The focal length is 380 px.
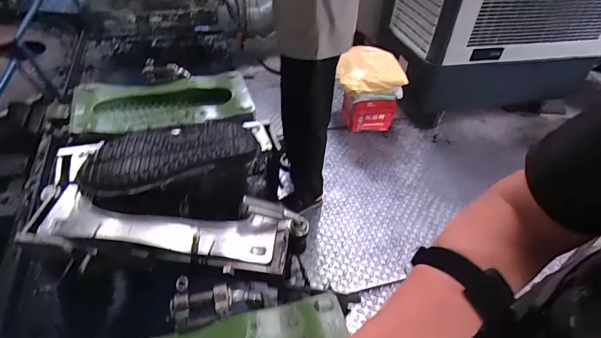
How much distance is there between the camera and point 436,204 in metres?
1.69

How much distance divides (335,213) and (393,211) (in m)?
0.26

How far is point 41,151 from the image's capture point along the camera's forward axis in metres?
0.91

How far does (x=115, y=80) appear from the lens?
3.983ft

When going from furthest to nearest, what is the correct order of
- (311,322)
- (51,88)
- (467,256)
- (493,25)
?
(493,25), (51,88), (311,322), (467,256)

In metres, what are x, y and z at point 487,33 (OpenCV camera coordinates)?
(0.862, -0.628, 1.744)

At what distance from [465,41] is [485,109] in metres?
0.60

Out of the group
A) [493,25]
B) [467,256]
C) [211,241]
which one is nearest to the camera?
[467,256]

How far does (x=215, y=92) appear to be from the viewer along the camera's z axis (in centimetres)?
86.1

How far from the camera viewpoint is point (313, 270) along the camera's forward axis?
139.1 centimetres

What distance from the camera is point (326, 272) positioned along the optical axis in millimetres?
1395

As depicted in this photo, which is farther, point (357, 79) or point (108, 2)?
point (357, 79)

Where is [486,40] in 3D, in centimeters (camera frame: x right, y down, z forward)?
(87.2, -60.3, 177.3)

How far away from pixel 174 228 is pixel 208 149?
14.9 centimetres

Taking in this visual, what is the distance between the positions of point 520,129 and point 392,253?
1.27 metres

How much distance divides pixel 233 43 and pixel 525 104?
1.78 meters

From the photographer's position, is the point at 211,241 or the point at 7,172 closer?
the point at 211,241

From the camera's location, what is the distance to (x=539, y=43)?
1.89 m

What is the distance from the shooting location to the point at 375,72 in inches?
72.74

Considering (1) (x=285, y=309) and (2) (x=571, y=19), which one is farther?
(2) (x=571, y=19)

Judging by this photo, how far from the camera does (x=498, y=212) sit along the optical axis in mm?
321

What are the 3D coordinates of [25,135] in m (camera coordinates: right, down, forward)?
(-0.858, -0.105, 1.179)

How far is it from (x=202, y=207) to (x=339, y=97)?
5.409ft
